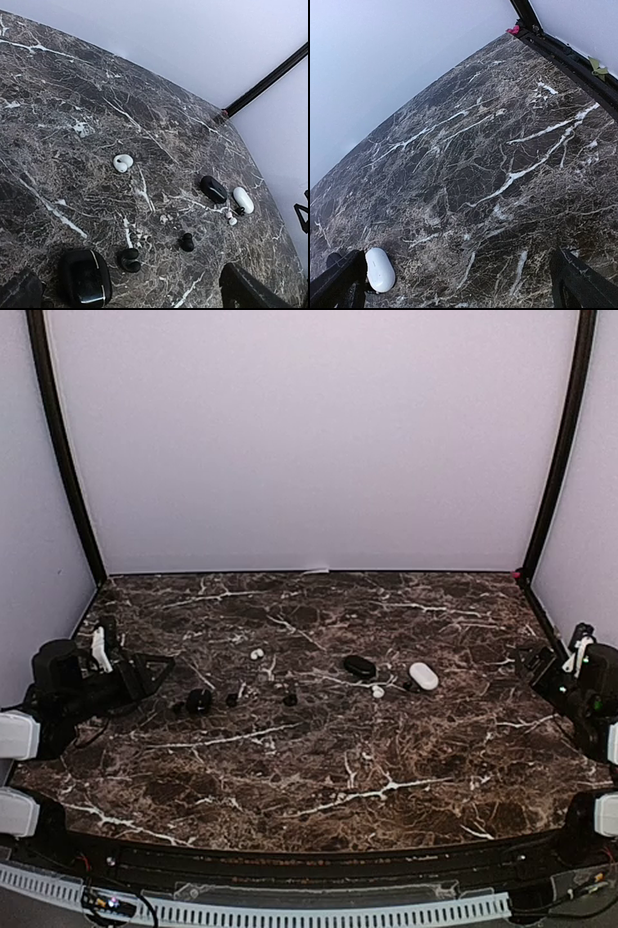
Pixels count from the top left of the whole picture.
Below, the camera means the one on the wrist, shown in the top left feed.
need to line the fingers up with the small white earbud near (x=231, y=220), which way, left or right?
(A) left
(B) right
(B)

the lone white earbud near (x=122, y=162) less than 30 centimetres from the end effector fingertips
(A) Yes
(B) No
(A)

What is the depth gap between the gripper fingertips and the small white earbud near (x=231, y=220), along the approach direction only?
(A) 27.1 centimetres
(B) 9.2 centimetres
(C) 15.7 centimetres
(A)

